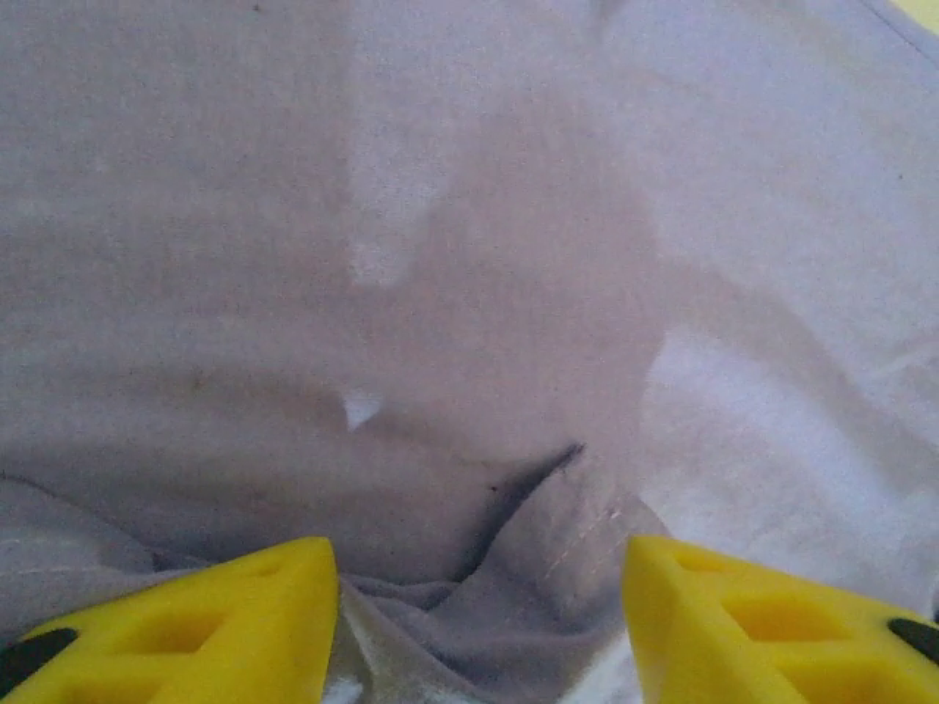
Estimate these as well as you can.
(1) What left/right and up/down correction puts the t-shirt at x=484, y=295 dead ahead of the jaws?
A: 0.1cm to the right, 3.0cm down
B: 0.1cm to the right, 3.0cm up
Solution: B
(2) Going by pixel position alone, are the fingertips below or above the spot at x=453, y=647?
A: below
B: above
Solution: B
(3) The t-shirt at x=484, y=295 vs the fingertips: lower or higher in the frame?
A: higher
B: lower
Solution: A
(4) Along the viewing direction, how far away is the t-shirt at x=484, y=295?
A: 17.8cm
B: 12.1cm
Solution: B
